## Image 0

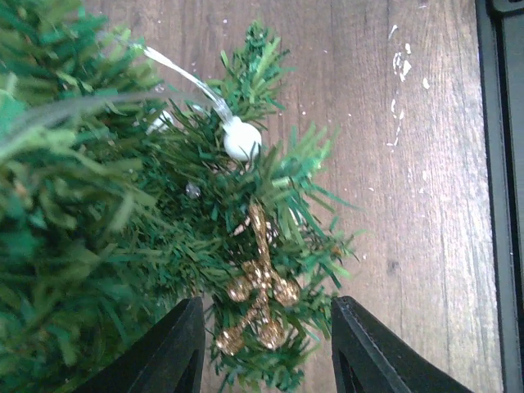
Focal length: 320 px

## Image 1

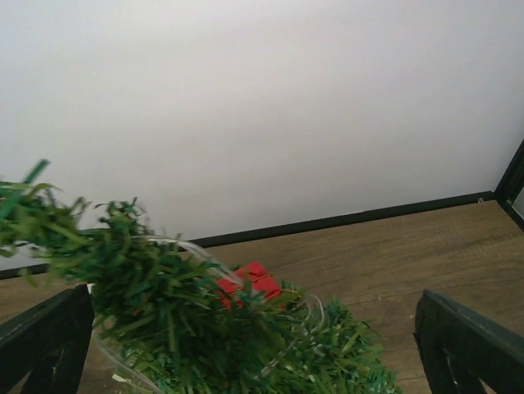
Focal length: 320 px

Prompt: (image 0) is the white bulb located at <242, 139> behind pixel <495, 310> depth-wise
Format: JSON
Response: {"answer": false}

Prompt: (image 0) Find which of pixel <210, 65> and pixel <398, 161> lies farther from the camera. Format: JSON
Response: {"answer": "pixel <210, 65>"}

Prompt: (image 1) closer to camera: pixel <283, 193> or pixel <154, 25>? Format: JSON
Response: {"answer": "pixel <154, 25>"}

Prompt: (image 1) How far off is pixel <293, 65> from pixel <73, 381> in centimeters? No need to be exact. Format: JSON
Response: {"answer_cm": 46}

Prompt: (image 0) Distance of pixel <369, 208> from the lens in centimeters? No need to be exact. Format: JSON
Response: {"answer_cm": 33}

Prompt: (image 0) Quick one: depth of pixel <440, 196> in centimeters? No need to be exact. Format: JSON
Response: {"answer_cm": 31}

